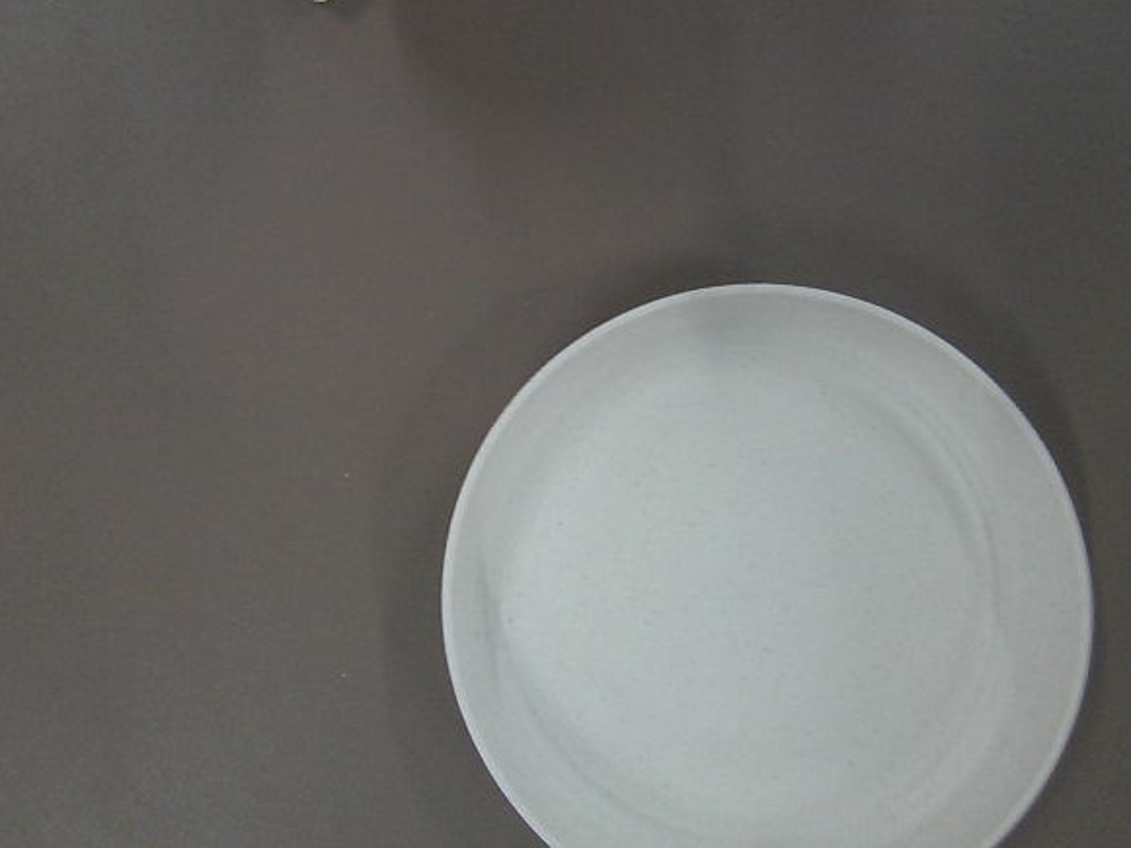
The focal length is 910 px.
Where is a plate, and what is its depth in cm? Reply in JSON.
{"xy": [771, 595], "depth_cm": 30.5}
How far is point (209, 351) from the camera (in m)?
0.315
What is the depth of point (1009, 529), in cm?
29.7
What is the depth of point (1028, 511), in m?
0.292
